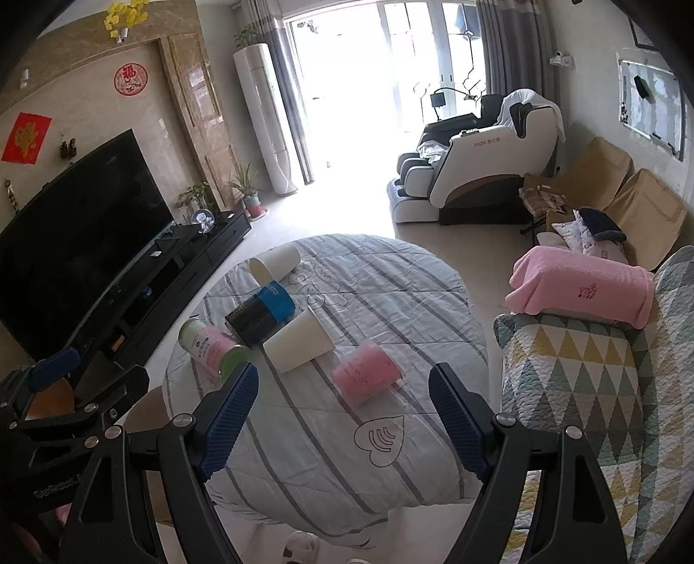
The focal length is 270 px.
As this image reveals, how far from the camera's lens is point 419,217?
1828 mm

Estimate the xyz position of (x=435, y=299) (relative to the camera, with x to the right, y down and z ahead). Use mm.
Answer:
(155, 3, 428)

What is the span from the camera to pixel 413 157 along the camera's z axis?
183.5 cm

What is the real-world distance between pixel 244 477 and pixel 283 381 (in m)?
0.15

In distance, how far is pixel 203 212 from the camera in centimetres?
182.4

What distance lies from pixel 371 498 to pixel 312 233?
1944 mm

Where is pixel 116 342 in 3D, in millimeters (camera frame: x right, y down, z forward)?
(-1357, 268, 1169)

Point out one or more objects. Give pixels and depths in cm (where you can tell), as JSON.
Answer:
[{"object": "green-and-pink tumbler", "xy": [213, 349], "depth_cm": 35.3}, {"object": "quilted sofa", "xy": [607, 391]}, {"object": "striped cloth", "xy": [347, 469], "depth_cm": 26.8}, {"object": "black-and-blue cup", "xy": [260, 313], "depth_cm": 41.1}, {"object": "pink blanket", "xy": [581, 289]}, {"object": "white cup", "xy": [298, 343], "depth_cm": 36.0}]

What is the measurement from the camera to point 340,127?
2670 mm

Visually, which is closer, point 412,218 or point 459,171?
point 459,171

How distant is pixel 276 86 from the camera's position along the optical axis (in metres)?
1.97

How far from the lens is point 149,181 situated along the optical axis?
136.5 centimetres

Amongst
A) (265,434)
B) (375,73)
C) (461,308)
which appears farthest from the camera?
(375,73)

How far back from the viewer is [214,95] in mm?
1689

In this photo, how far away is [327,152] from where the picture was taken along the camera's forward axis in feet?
9.67

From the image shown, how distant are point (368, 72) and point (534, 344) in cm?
290.9

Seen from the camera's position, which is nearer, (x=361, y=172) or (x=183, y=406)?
(x=183, y=406)

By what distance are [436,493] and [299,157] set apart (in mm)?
3051
